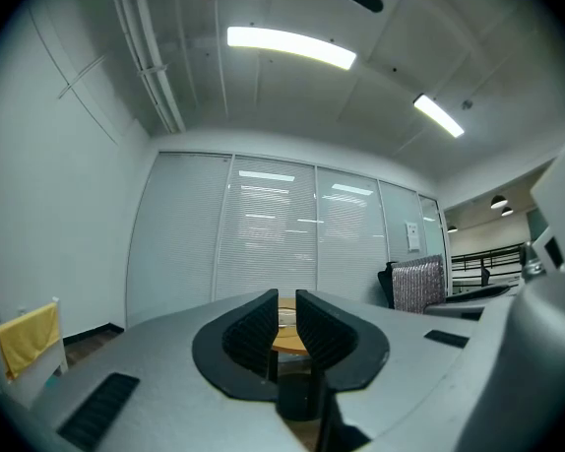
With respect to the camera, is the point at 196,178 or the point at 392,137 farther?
the point at 392,137

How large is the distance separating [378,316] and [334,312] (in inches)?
0.97

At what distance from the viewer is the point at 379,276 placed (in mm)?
1513

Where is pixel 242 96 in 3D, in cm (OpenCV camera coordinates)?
(-65.6, -212.0, 189.4)

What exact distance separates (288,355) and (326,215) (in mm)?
1647

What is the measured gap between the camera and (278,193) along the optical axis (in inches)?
65.33

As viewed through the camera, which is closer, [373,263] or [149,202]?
[149,202]

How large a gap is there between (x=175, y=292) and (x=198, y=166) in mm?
1432

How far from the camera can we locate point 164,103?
3.754 ft

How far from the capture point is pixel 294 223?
1617 mm

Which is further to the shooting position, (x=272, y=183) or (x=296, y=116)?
(x=296, y=116)

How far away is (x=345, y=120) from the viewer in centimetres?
218.7

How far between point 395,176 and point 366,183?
0.767 m

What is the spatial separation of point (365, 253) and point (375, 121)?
8.417ft

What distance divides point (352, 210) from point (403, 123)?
242.9cm

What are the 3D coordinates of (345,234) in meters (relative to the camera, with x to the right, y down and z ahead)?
(0.744, 0.108, 1.684)

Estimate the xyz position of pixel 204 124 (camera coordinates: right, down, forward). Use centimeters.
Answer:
(-110.3, -141.8, 168.4)

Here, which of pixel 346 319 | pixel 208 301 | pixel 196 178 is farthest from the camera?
pixel 196 178

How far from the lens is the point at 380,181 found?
200.4 centimetres

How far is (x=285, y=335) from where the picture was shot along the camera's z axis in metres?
0.640

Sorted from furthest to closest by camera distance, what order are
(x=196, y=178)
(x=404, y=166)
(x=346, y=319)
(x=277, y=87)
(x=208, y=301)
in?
(x=404, y=166)
(x=277, y=87)
(x=196, y=178)
(x=208, y=301)
(x=346, y=319)

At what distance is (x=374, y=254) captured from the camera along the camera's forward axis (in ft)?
5.587

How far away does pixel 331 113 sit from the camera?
216.4 cm
